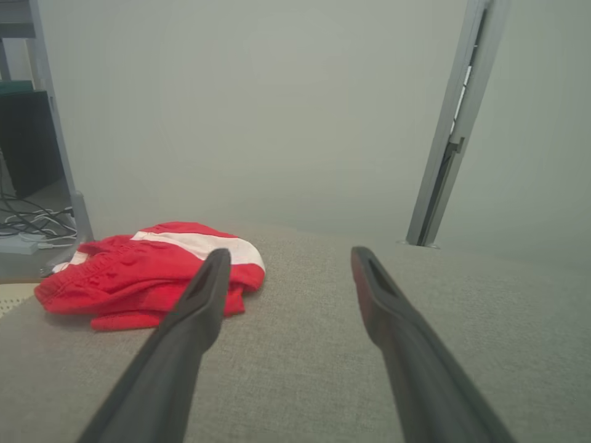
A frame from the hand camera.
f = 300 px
how far past point [276, 301] is point [156, 19], depth-wise

33.9 cm

how far past the crumpled red garment at [136, 276] is point [250, 209], depth-wise

53.2 cm

how far past point [416, 140] is point [322, 210], depth-wise

10.5 cm

what's the real distance point [322, 210] to point [250, 209]

19.0 cm

Is point [546, 245] at less than 40 cm from the camera? (Y/N)

N

Given 150 cm, is point [219, 133] nearer the camera than that? (Y/N)

Y

